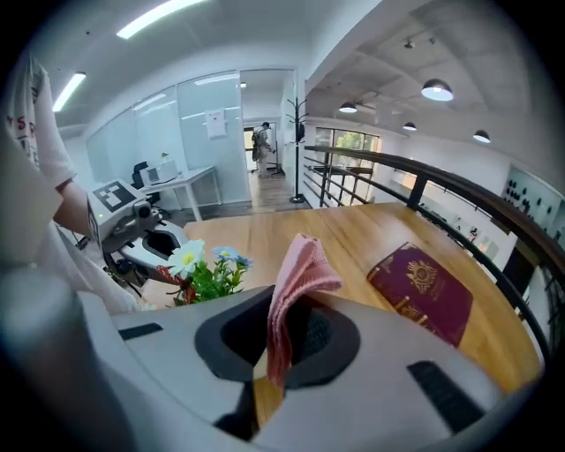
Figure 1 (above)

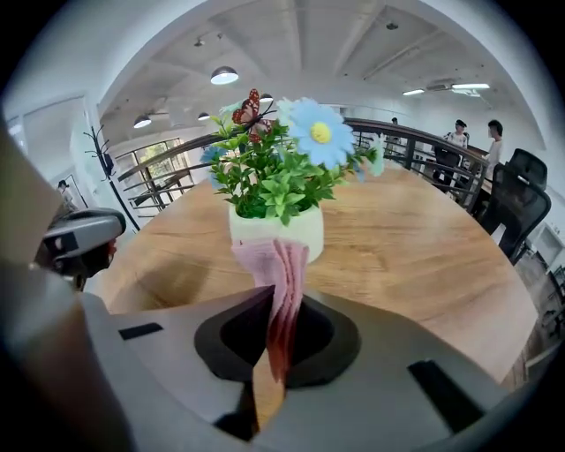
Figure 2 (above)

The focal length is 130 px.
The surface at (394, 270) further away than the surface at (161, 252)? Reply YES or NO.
NO.

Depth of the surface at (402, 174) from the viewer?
44.9 cm.

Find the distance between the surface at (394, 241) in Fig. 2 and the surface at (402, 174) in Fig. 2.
48.7 cm.

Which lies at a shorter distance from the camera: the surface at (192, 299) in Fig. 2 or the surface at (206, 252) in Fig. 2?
The surface at (192, 299) in Fig. 2.

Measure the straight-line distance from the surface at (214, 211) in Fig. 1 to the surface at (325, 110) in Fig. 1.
465.3 cm.

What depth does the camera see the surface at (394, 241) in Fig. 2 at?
18.4 cm.

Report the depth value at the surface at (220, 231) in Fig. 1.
41.7 cm.

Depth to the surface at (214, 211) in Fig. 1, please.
232.1 cm.

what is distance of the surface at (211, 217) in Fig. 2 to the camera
27.6 cm.

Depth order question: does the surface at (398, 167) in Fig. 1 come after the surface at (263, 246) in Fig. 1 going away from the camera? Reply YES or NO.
YES.

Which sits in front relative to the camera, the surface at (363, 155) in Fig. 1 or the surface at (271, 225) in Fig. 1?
The surface at (271, 225) in Fig. 1.

